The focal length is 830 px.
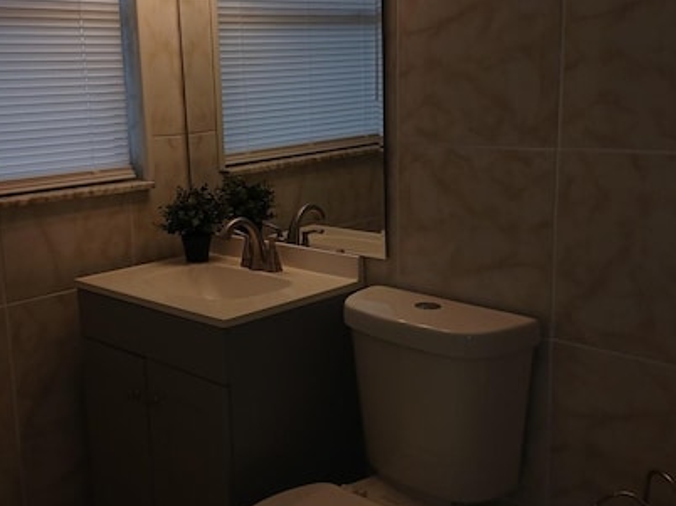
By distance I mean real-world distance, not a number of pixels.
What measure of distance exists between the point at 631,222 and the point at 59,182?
1513 millimetres

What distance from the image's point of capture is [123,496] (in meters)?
2.33

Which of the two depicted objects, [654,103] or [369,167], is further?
[369,167]

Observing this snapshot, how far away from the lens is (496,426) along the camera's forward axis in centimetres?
185

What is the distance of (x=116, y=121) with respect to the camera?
2.46m

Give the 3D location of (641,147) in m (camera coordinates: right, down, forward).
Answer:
(0.60, -0.21, 1.68)

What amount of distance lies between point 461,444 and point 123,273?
1102 mm

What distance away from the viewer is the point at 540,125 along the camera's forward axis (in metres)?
1.81

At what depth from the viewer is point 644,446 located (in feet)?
5.85

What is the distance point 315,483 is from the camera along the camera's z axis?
2.05 metres

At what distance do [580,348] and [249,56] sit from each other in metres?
1.29

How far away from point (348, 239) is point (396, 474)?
2.06 ft

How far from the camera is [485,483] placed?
188 centimetres

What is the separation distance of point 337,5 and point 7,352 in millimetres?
1307

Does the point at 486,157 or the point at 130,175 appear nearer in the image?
the point at 486,157

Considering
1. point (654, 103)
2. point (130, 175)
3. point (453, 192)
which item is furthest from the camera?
point (130, 175)

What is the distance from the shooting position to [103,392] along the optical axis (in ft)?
7.56

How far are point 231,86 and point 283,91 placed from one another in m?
0.21

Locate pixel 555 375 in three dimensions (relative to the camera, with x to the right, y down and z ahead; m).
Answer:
(0.48, 0.27, 1.89)

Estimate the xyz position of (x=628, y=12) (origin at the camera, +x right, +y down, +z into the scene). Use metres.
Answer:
(0.56, -0.47, 1.65)

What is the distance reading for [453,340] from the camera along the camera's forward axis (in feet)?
5.85

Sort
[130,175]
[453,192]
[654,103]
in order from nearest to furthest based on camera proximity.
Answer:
[654,103] → [453,192] → [130,175]

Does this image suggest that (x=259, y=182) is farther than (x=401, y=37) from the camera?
Yes
